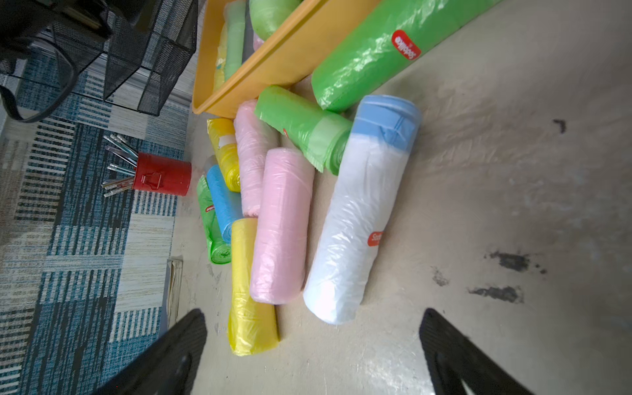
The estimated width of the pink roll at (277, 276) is 4.9cm.
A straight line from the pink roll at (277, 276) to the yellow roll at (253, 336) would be 7.5cm long.
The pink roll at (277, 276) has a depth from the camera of 20.4cm.
